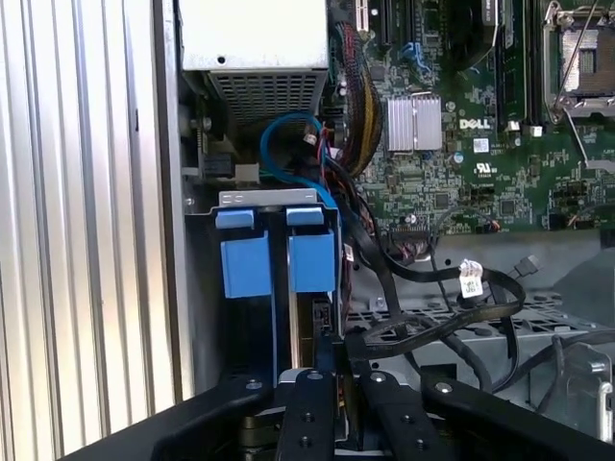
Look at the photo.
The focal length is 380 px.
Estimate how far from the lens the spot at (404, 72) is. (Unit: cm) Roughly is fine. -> 31 cm from the camera.
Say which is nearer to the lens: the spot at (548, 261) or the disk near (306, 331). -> The disk near (306, 331) is closer.
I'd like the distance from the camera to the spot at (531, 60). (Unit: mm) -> Roughly 310 mm from the viewpoint.
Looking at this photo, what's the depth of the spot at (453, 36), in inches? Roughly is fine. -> I'd estimate 11 in.
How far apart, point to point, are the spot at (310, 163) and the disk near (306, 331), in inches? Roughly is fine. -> Estimated: 4 in.
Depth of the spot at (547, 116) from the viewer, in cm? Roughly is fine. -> Roughly 32 cm.
